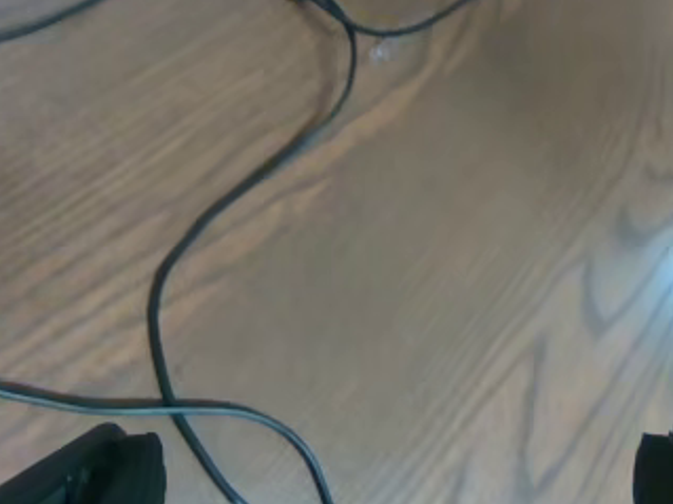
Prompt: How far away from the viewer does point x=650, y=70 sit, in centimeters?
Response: about 64.0 centimeters

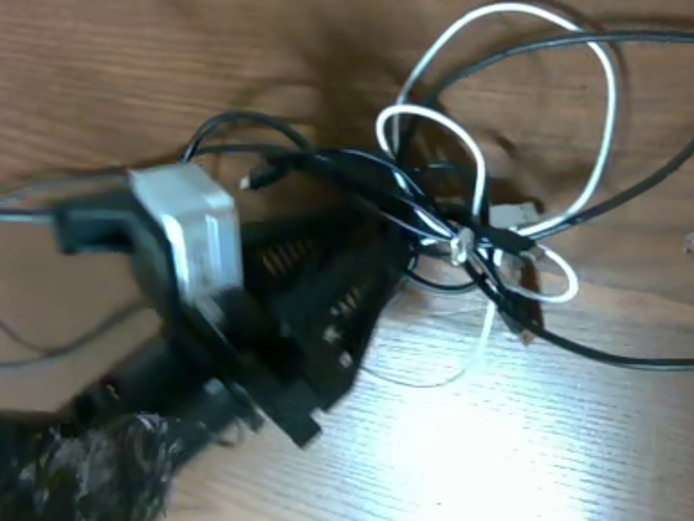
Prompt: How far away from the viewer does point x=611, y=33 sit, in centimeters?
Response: about 25.6 centimeters

